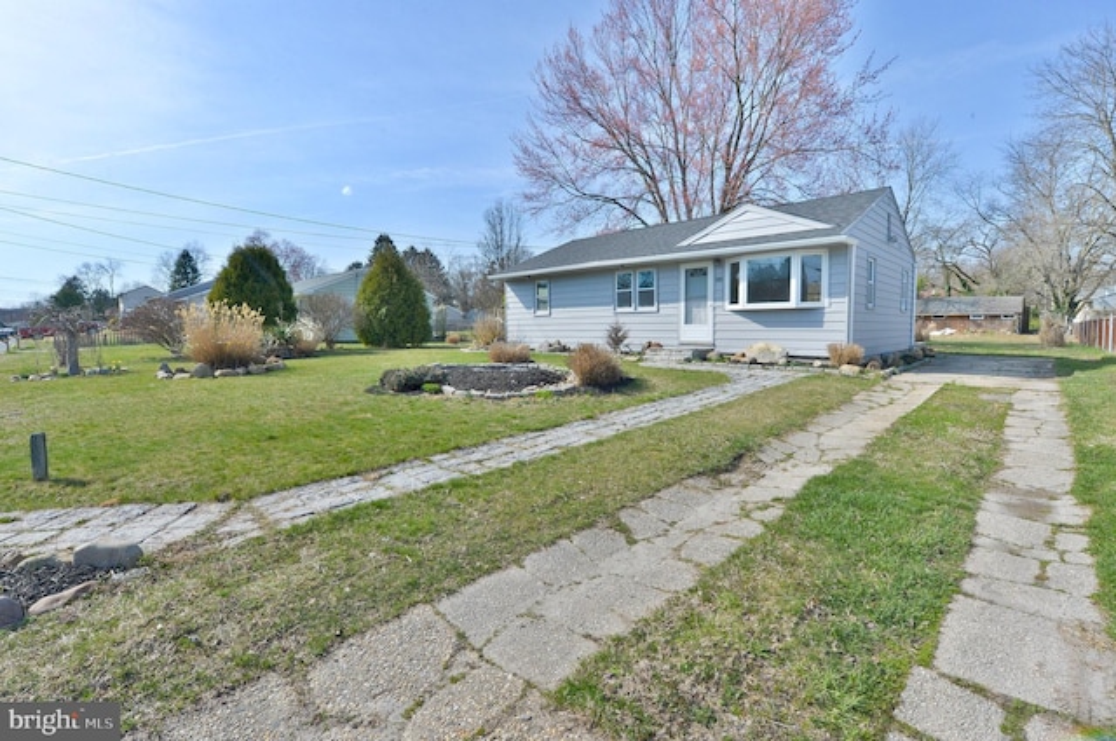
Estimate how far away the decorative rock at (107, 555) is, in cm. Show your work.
Edge pixels: (72, 555), (142, 555)
Real size ≈ 34.6 cm
Size in pixels = 142 − 72 = 70 px
Focal length ≈ 490 px
Distance from the camera = focal length × real size ÷ size in pixels = 490 × 34.6 ÷ 70 = 242.2 cm
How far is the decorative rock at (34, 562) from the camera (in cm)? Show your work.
Edge pixels: (14, 568), (57, 561)
Real size ≈ 21.2 cm
Size in pixels = √((57 − 14)² + (568 − 561)²) = 44 px
Distance from the camera = focal length × real size ÷ size in pixels = 490 × 21.2 ÷ 44 = 236.1 cm
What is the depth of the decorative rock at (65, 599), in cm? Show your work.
Edge pixels: (27, 609), (97, 584)
Real size ≈ 31.4 cm
Size in pixels = √((97 − 27)² + (609 − 584)²) = 74 px
Distance from the camera = focal length × real size ÷ size in pixels = 490 × 31.4 ÷ 74 = 207.9 cm
